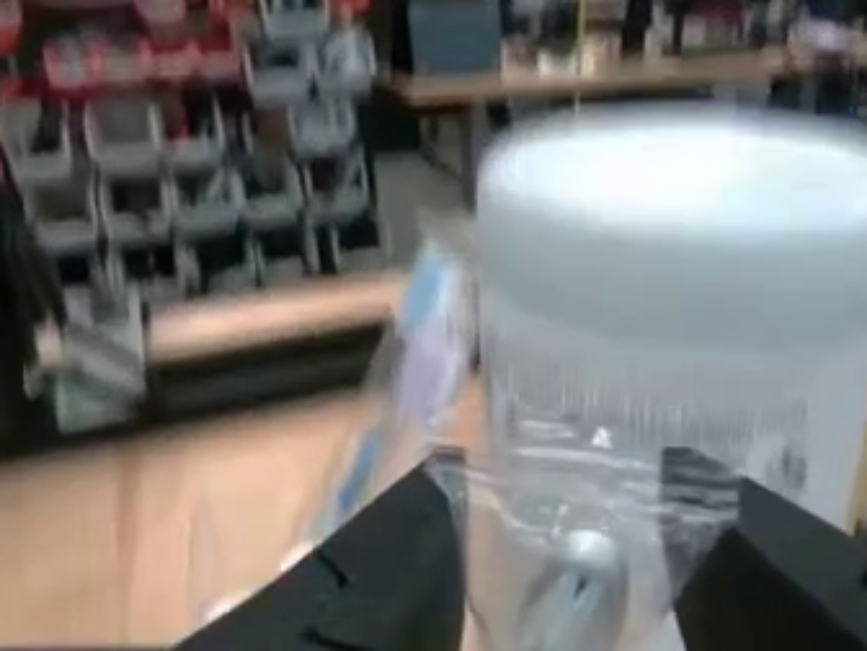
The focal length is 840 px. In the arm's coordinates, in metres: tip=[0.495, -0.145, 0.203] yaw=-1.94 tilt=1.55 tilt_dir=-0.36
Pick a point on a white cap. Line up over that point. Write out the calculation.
White cap: at (697, 226)
Spot straight below the gripper: below the image
Error right in the image ≈ 0.032 m
Error up in the image ≈ 0.066 m
Image right, in the arm's axes = (cos(yaw), sin(yaw)) = (cos(-1.94), sin(-1.94)) = (-0.361, -0.933)
Image up, in the arm's axes = (-sin(yaw), cos(yaw)) = (0.933, -0.361)
Move = error right × image right + error up × image up = 0.032 × (-0.361, -0.933) + 0.066 × (0.933, -0.361) = (0.050, -0.054) m
New position = tip + move = (0.495, -0.145) + (0.050, -0.054) = (0.545, -0.199) m
Length of the move = √(0.050² + (-0.054)²) = 0.074 m
Lined up before moving (within 0.02 m)? 0.074 ≥ 0.02, so no
